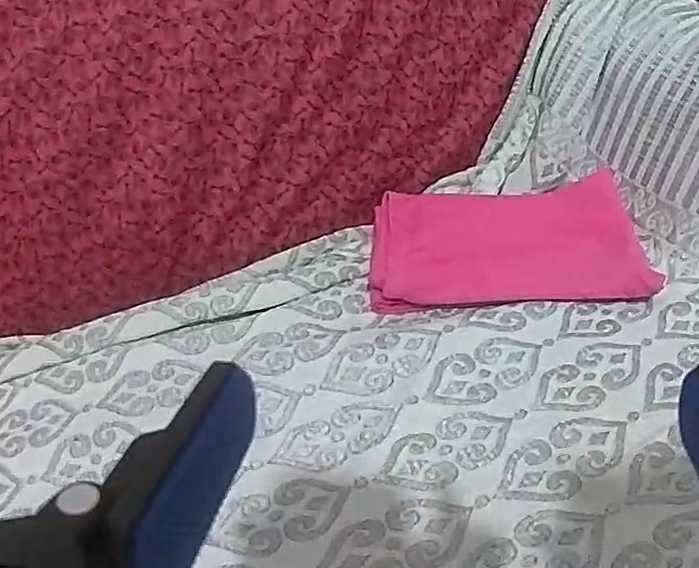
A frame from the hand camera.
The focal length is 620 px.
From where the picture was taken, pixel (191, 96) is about 60 centimetres away.
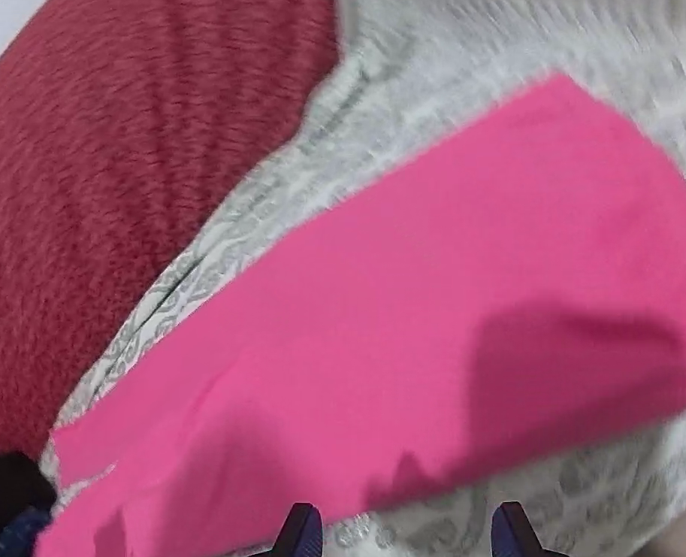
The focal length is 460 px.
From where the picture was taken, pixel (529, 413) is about 18 centimetres away.
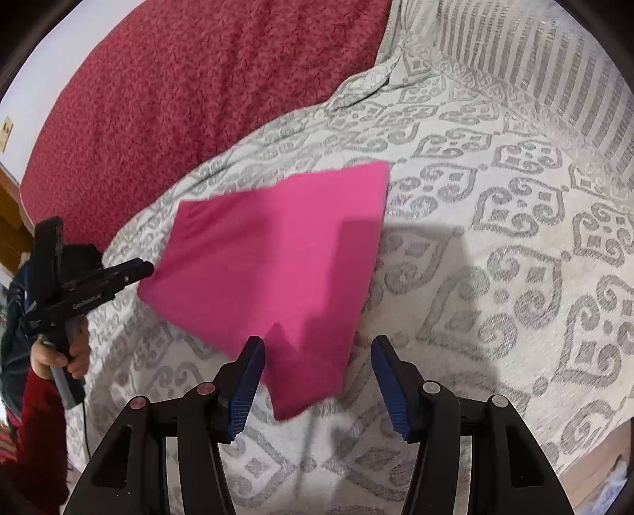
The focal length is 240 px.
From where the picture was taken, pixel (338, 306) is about 17 centimetres away.
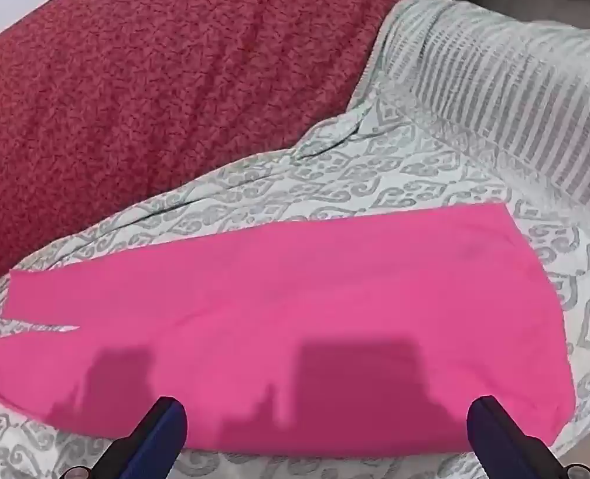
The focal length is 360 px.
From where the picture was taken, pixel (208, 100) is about 60 centimetres away.
